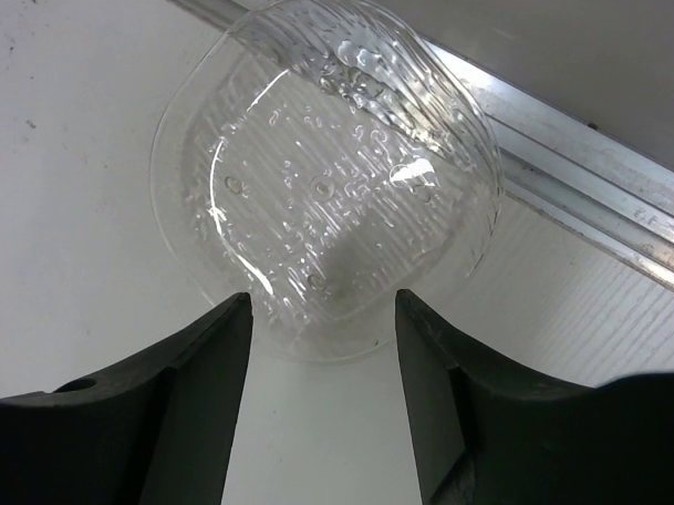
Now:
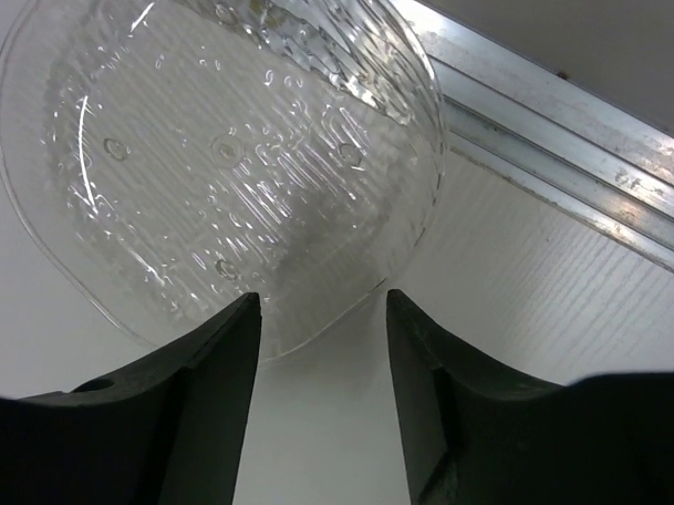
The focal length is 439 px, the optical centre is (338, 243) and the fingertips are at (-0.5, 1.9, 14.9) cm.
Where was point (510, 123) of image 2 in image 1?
[544, 165]
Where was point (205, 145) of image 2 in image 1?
[304, 183]
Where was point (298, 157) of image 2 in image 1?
[379, 194]
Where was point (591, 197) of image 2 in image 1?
[615, 230]
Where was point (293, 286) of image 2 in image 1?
[369, 299]
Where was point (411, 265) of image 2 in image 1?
[469, 284]
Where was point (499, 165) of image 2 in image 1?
[533, 199]
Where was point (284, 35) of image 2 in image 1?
[370, 97]
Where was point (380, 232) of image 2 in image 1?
[444, 256]
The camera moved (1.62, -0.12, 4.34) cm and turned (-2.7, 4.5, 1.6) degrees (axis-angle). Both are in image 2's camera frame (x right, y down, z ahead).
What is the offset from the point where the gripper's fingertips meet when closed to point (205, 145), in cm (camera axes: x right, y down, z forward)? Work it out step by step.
Same point in image 1: (304, 183)
Lens distortion: small
With the camera's turn undone = (304, 183) rotated by (2.7, -4.5, -1.6) degrees = (267, 163)
Parallax in x = 267 − 205 = 62 px
Pixels from centre = 267 − 338 = -71 px
Depth = (focal length × move right − pixels from centre × move ahead) ÷ parallax = (439 × 1.62 − (-71) × 4.34) ÷ 62 = (711.18 − (-308.14)) ÷ 62 = 1019.32 ÷ 62 = 16.4 cm
Right of the camera = (x − centre x) × depth ÷ focal length = (205 − 338) × 16.4 ÷ 439 = -5.0 cm
Down from the camera = (y − centre y) × depth ÷ focal length = (145 − 243) × 16.4 ÷ 439 = -3.7 cm
From the fingertips = (right, down, depth) − fingertips = (-5.0, -3.7, 16.4) − (-0.5, 1.9, 14.9) = (-4.5, -5.6, 1.5) cm
Between the fingers? no
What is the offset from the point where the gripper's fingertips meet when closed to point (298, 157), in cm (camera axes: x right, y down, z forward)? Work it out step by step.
Same point in image 1: (379, 194)
Lens distortion: small
With the camera's turn undone = (379, 194) rotated by (2.7, -4.5, -1.6) degrees = (343, 173)
Parallax in x = 343 − 298 = 45 px
Pixels from centre = 343 − 338 = 5 px
Depth = (focal length × move right − pixels from centre × move ahead) ÷ parallax = (439 × 1.62 − 5 × 4.34) ÷ 45 = (711.18 − 21.7) ÷ 45 = 689.48 ÷ 45 = 15.3 cm
Right of the camera = (x − centre x) × depth ÷ focal length = (298 − 338) × 15.3 ÷ 439 = -1.4 cm
Down from the camera = (y − centre y) × depth ÷ focal length = (157 − 243) × 15.3 ÷ 439 = -3.0 cm
From the fingertips = (right, down, depth) − fingertips = (-1.4, -3.0, 15.3) − (-0.5, 1.9, 14.9) = (-0.9, -4.9, 0.4) cm
Between the fingers? no
